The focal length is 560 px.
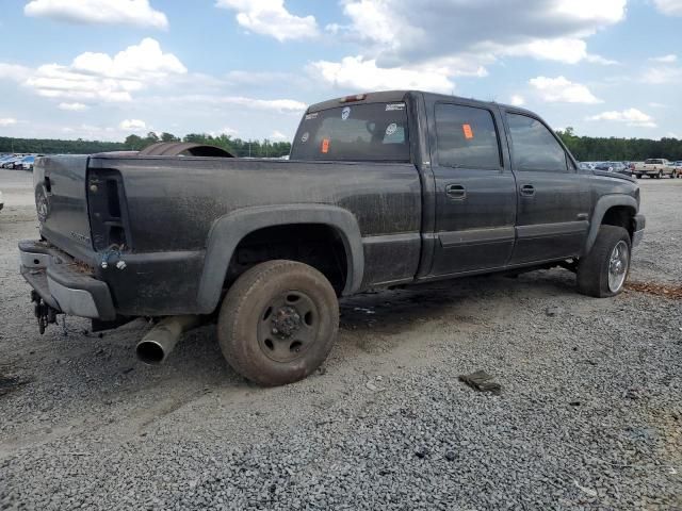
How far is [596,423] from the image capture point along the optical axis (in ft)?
9.77

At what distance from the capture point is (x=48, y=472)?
2.50 m

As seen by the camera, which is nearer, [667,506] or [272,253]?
[667,506]

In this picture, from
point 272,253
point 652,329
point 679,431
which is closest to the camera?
point 679,431

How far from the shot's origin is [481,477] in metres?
2.46

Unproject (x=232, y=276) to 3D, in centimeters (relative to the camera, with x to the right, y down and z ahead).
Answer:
(-69, 13, 352)

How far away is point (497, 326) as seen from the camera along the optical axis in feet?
15.5

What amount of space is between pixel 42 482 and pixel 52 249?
68.4 inches

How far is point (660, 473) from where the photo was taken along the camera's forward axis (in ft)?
8.28

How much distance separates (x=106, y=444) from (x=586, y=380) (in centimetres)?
285

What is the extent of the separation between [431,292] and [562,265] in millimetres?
1406

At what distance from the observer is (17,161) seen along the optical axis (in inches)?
2045

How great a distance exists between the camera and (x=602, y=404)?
3211 millimetres

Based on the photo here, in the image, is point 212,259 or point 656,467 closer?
point 656,467

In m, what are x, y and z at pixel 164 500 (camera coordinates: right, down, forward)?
(-0.73, 1.01, 2.29)

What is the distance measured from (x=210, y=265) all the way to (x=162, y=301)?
321mm

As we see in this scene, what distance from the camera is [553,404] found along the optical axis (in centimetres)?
321

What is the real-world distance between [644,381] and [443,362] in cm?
126

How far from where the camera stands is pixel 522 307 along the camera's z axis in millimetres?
5375

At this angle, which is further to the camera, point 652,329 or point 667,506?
point 652,329

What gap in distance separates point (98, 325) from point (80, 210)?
2.25 feet

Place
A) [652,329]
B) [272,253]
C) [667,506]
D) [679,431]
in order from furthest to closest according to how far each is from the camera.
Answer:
1. [652,329]
2. [272,253]
3. [679,431]
4. [667,506]

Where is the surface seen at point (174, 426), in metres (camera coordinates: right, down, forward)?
(-0.88, 0.90, 2.94)
